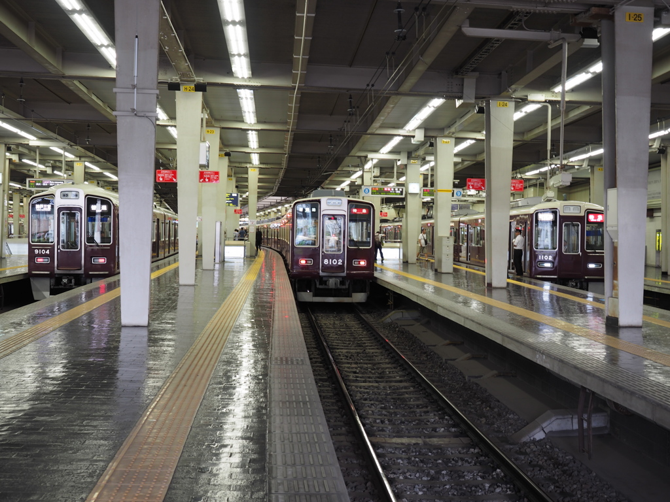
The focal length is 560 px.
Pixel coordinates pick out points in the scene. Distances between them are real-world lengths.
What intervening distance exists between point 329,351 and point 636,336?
5.23m

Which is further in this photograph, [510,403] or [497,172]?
[497,172]

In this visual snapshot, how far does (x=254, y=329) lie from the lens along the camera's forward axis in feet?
31.0

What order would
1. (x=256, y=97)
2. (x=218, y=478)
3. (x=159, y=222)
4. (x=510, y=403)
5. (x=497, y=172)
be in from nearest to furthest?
(x=218, y=478) → (x=510, y=403) → (x=497, y=172) → (x=256, y=97) → (x=159, y=222)

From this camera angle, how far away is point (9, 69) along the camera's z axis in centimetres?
1410

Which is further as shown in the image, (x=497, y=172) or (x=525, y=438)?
(x=497, y=172)

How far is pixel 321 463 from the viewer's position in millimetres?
4086

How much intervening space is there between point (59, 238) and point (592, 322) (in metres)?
14.1

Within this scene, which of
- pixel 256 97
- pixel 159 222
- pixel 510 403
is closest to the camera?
pixel 510 403

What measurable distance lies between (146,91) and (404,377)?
614cm

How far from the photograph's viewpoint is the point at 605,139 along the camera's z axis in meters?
9.12

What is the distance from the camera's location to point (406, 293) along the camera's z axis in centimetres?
1426

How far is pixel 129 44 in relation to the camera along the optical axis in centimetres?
848

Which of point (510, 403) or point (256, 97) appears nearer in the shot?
point (510, 403)

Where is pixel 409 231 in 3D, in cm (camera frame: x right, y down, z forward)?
(335, -87, 2547)

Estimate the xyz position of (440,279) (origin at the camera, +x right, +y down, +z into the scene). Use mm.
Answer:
(3285, 890, 17672)

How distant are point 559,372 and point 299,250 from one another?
10109 mm

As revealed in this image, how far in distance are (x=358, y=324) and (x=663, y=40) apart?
9884 mm

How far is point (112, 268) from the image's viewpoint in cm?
1712

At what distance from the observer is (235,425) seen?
485cm

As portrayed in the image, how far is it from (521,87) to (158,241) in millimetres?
17375

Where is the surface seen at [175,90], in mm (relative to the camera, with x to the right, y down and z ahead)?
(-4259, -4294, 15102)

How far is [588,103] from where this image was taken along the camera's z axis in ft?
51.1
